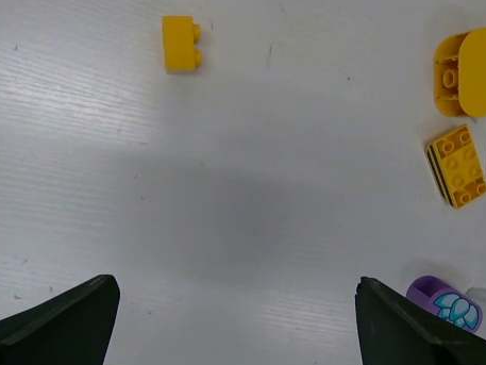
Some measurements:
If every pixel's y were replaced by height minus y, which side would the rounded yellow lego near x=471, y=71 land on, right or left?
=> Right.
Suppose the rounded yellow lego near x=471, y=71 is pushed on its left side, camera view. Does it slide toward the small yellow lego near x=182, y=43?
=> No.
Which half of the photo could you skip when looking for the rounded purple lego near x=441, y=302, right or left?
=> Left.
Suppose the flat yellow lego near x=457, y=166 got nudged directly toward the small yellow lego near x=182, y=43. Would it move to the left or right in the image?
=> Left.
